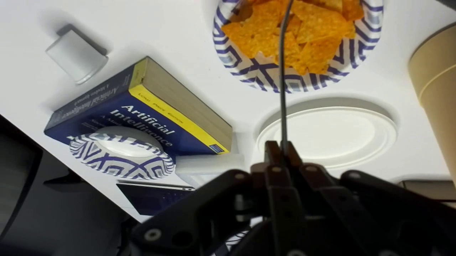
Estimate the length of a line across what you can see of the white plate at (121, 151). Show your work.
Physical span ≈ 14.2 cm
Edge pixels: (71, 141), (174, 162)
Span in pixels = √((174 − 71)² + (162 − 141)²) = 105 px
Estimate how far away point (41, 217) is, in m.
1.96
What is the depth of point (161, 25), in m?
0.28
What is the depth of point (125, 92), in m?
0.31
